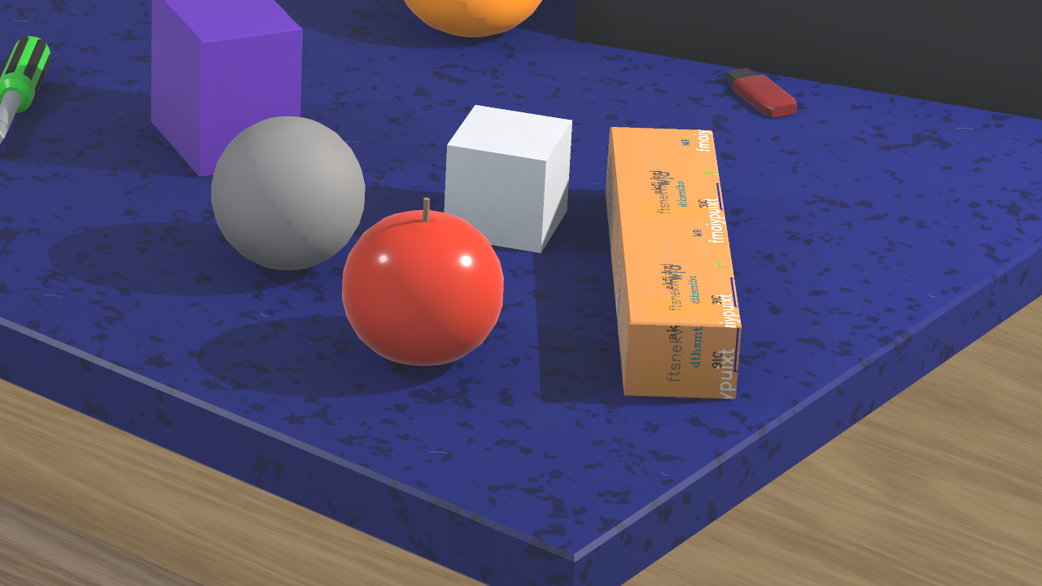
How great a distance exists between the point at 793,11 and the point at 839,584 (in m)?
0.985

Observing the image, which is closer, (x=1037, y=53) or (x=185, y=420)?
(x=185, y=420)

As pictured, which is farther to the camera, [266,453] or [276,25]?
[276,25]

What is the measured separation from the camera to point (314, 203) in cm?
177.3

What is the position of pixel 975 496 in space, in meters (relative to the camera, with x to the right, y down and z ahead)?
(0.309, 0.138, 2.825)

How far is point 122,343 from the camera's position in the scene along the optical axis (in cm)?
174.4

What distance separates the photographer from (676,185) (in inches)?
71.90

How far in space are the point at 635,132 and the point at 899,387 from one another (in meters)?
0.177

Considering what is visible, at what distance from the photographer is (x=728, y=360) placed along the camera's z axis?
5.634 feet

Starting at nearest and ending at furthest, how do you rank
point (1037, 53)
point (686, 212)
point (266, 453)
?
1. point (266, 453)
2. point (686, 212)
3. point (1037, 53)

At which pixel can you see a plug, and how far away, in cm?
[761,93], 198.5 cm

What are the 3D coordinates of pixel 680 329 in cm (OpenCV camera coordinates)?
(6.5, 1.5, 171.0)

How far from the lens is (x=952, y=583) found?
2.864 m

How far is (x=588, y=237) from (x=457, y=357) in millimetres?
149

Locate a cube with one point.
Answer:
(510,176)

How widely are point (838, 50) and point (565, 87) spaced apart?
134 millimetres

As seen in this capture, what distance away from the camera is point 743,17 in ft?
6.610

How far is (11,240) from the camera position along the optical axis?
71.83 inches

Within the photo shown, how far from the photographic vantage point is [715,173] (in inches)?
72.39
